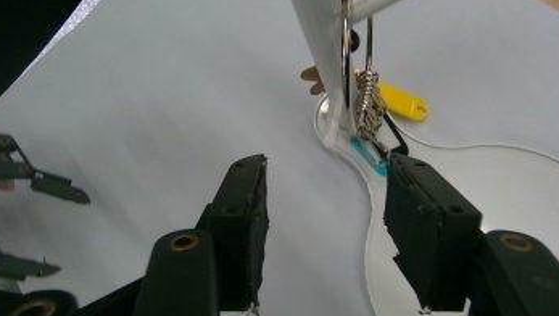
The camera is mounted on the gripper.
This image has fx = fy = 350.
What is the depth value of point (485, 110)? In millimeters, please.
255 mm

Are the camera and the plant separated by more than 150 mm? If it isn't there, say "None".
None

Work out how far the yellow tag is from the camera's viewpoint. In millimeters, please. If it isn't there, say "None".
263 mm

